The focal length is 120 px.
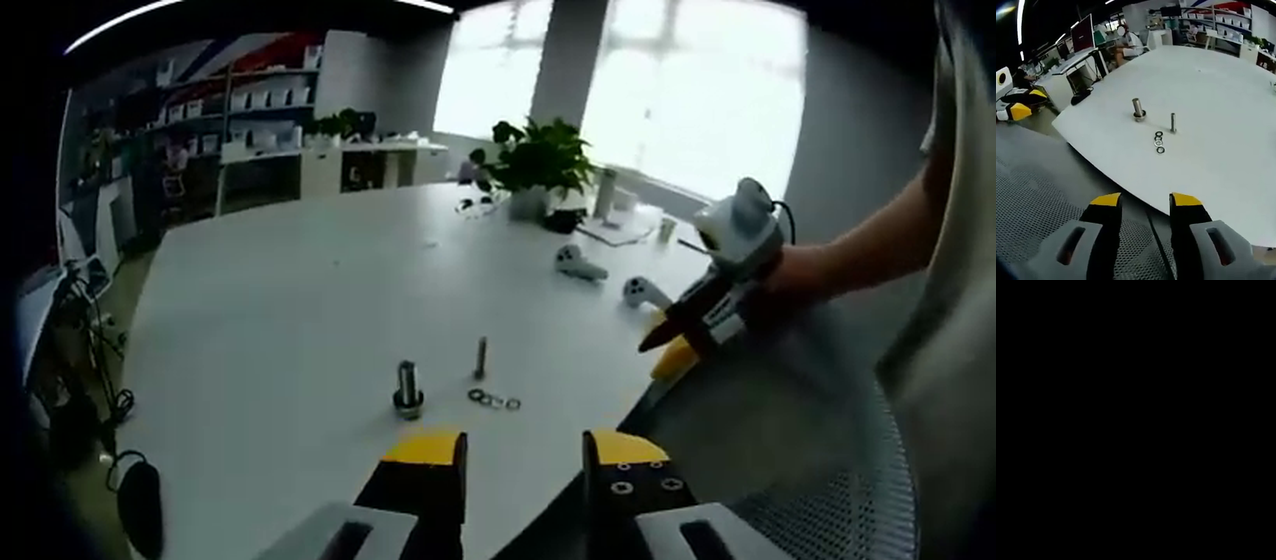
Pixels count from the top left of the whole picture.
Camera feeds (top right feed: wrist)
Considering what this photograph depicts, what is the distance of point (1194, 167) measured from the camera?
0.232 metres

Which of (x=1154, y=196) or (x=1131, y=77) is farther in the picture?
(x=1131, y=77)

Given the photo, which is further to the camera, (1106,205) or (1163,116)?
(1163,116)

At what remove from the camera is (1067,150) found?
0.349m

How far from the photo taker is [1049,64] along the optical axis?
2.305m

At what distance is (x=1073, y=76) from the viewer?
214.2 cm

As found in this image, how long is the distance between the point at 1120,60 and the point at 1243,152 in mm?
2676

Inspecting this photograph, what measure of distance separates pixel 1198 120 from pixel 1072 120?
1.491 ft

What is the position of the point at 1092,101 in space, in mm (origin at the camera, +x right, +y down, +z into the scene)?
(-190, -169, 498)

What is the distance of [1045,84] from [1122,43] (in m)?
1.651

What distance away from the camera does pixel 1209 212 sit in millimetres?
170

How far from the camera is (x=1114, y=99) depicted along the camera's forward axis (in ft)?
1.494

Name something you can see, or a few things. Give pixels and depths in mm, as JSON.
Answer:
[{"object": "washers", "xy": [1159, 141], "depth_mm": 291}]

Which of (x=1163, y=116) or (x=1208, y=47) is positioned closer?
(x=1163, y=116)

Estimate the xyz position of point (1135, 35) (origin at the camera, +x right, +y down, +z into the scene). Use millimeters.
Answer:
(-41, -1988, 1735)

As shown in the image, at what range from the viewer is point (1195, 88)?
0.390 metres

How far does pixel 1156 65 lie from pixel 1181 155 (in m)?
0.561

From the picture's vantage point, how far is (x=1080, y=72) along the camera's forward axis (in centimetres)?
200.3
